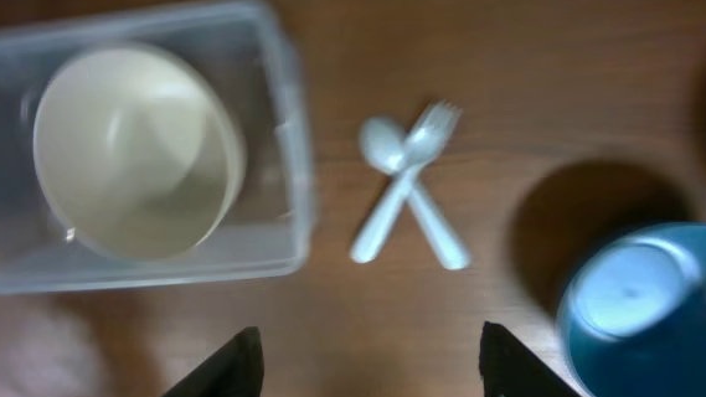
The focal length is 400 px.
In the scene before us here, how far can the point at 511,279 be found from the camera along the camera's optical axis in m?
0.369

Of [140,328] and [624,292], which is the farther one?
[140,328]

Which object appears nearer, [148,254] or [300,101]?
[148,254]

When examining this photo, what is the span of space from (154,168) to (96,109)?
67 mm

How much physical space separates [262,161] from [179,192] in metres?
0.085

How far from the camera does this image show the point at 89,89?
336mm

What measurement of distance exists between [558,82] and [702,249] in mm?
184

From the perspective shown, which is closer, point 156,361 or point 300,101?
point 300,101

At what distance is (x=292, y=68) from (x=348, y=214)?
0.138 meters

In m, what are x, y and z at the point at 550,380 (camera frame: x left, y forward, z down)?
(-0.033, 0.067, 0.031)

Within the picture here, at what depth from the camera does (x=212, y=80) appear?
364mm

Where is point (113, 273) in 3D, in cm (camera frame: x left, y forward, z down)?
(19.0, 32.2, 6.0)

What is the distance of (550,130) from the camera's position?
1.102ft

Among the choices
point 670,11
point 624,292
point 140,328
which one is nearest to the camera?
point 670,11

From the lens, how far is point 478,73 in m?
0.333

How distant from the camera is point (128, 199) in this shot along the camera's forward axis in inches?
14.48

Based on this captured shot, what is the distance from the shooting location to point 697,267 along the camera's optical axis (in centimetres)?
33.9

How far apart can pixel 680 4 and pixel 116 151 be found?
48.4 centimetres

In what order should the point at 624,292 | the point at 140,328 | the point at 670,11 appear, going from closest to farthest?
the point at 670,11 < the point at 624,292 < the point at 140,328

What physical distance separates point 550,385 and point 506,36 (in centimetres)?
32.0

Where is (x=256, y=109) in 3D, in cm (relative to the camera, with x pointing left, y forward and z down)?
(8.7, 36.5, -8.0)

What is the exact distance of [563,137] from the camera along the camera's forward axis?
13.20 inches

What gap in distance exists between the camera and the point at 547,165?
0.342m
